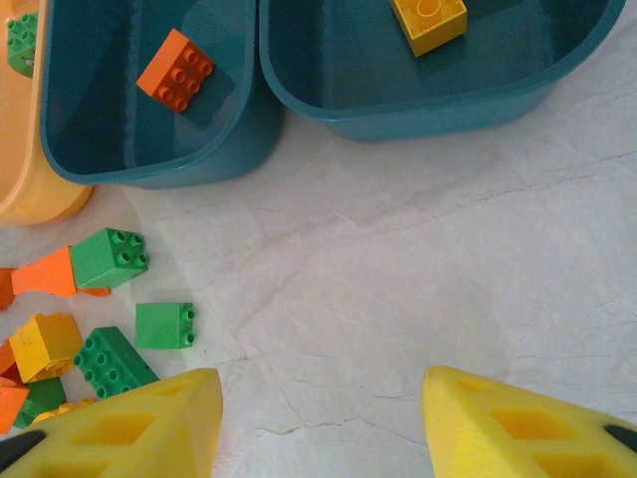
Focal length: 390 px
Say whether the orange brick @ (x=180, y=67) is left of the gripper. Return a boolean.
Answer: True
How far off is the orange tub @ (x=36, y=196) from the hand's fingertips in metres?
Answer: Something like 0.282 m.
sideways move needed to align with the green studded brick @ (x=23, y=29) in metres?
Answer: For the green studded brick @ (x=23, y=29): 0.243 m left.
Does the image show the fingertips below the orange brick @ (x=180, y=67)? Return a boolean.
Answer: True.
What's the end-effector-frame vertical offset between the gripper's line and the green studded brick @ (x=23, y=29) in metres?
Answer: Estimate: 0.087 m up.
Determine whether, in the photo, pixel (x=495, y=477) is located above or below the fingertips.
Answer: Pixel (x=495, y=477) appears below the fingertips in the photo.
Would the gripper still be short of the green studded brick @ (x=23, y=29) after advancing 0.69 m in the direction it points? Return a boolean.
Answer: False
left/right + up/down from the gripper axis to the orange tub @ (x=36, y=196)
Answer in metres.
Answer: Aligning the claw with the orange tub @ (x=36, y=196) in the gripper frame takes 0.202 m left and 0.023 m down.
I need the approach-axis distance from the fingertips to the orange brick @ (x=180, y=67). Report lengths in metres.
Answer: 0.234 m in the pointing direction.
